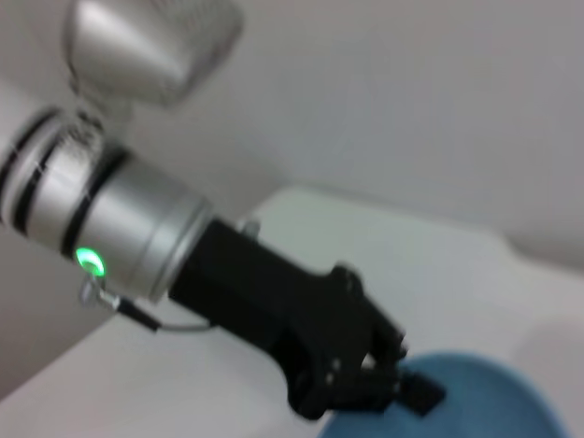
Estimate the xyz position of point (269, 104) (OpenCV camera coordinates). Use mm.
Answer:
(-29, -149, 737)

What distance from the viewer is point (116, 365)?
63.8cm

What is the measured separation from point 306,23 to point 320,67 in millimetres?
49

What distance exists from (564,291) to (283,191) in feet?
1.403

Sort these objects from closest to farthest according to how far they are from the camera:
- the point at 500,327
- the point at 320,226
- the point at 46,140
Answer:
the point at 46,140 → the point at 500,327 → the point at 320,226

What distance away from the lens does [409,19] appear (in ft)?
1.596

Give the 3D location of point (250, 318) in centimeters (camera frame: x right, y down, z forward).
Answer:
(-2.0, 5.0, 28.2)

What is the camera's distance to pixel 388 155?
629mm

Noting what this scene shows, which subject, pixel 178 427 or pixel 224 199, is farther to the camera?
pixel 224 199

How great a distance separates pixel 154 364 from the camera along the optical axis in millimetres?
607

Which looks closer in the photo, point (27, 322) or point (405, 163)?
point (405, 163)

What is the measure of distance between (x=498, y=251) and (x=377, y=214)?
163 mm

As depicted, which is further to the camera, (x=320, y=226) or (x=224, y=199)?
(x=224, y=199)

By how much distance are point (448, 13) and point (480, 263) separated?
0.226m

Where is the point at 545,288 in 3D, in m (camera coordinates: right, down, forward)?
(0.213, 0.058, 0.476)

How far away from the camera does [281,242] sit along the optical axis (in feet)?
2.292

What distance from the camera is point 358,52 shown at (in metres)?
0.558

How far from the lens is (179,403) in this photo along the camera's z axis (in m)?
0.540

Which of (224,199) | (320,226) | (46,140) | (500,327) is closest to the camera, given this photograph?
(46,140)

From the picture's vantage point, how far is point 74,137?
0.265m

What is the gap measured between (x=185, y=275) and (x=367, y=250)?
0.364m

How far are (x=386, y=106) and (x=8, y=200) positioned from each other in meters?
0.406

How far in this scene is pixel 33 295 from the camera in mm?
924
